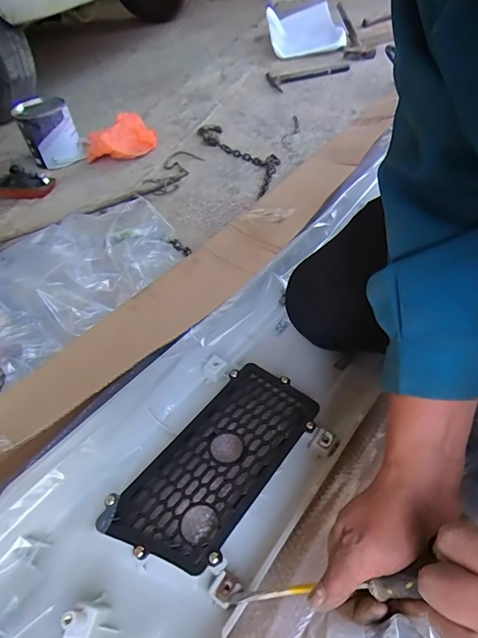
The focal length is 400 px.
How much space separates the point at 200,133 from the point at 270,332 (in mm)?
822

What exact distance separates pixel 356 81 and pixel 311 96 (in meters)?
0.20

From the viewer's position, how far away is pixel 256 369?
22.12 inches

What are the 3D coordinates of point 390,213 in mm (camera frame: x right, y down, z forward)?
(128, -89, 336)

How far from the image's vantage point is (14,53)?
1.26m

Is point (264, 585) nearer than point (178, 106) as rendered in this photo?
Yes

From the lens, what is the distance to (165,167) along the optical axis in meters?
1.10

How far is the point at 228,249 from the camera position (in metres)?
0.67

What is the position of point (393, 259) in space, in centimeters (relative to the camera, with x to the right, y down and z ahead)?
(13.5, -5.2, 34.7)

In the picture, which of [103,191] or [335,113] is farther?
[335,113]

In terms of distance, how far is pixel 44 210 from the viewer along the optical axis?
104.6 centimetres

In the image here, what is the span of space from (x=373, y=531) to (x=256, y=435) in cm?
20.6

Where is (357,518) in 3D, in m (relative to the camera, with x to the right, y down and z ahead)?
(0.095, 0.159, 0.318)

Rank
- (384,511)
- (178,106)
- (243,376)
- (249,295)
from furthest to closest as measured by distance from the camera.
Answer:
(178,106)
(249,295)
(243,376)
(384,511)

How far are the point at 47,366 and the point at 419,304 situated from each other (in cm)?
44.0

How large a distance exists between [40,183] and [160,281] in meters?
0.69

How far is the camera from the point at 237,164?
110.3 cm

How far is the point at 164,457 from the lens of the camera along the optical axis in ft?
1.55

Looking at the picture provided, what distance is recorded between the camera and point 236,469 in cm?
46.3

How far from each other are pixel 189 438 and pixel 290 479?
5.13 inches

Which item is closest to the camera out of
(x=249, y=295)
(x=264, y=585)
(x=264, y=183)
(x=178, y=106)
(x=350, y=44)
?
(x=264, y=585)

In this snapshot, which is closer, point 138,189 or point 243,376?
point 243,376

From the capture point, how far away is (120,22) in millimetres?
2041
